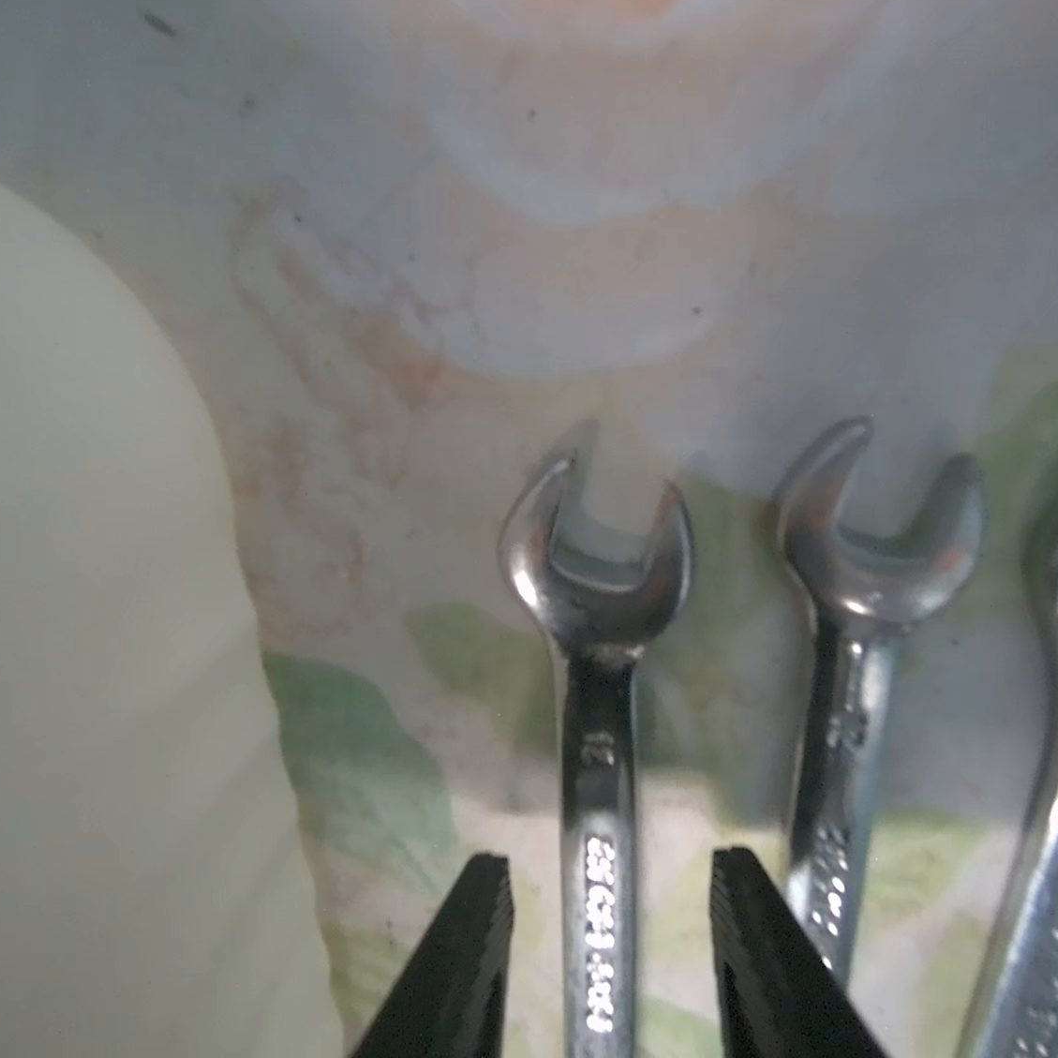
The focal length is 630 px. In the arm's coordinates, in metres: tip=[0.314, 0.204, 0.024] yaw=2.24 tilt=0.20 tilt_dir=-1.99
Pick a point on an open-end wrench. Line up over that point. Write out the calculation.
Open-end wrench: pixel (597, 713)
Spot straight below the gripper: (601, 823)
Error right in the picture ≈ -0.001 m
Error up in the picture ≈ 0.020 m
Picture right, in the arm's axes = (cos(yaw), sin(yaw)) = (cos(2.24), sin(2.24)) = (-0.620, 0.784)
Picture up, in the arm's axes = (-sin(yaw), cos(yaw)) = (-0.784, -0.620)
Move = error right · picture right + error up · picture up = -0.001 · (-0.620, 0.784) + 0.020 · (-0.784, -0.620) = (-0.015, -0.013) m
New position = tip + move = (0.314, 0.204) + (-0.015, -0.013) = (0.299, 0.191) m
Distance to move = √((-0.015)² + (-0.013)²) = 0.01985 m
Lined up already (within 0.02 m)? 0.01985 < 0.02, so yes
